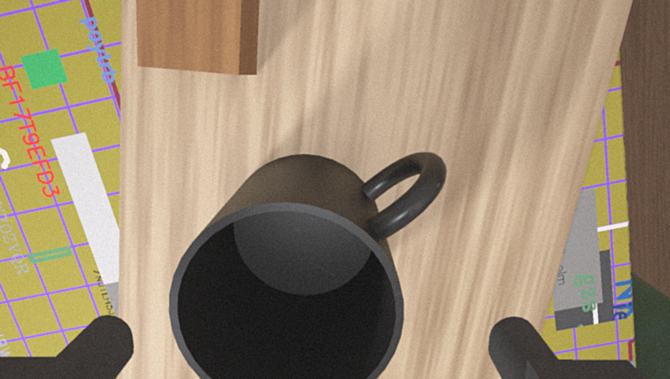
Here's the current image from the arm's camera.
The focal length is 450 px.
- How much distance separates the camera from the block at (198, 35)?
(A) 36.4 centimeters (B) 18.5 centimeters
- B
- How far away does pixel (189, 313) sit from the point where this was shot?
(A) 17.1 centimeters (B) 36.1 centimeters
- A
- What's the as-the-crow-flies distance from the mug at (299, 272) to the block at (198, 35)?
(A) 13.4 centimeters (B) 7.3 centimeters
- A
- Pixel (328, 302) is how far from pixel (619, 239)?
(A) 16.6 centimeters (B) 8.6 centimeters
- A
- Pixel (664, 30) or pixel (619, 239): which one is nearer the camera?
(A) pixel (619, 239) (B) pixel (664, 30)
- A
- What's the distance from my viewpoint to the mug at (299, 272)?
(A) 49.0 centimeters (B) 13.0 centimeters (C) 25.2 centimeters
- C
